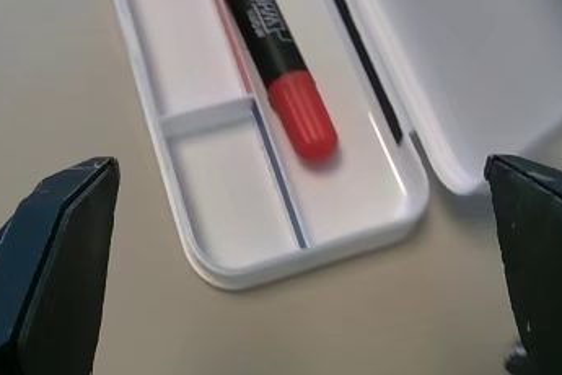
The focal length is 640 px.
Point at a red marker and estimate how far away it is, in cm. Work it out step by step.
Pixel: (290, 87)
Endpoints: (244, 40), (284, 21)
Apparent span = √((284 - 244)² + (40 - 21)²) = 44 px
Physical span ≈ 1.7 cm
Depth = focal length × physical span / apparent span = 640 × 1.7 / 44 = 24.7 cm
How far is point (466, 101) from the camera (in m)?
0.205
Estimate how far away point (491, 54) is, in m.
0.193
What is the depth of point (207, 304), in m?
0.212
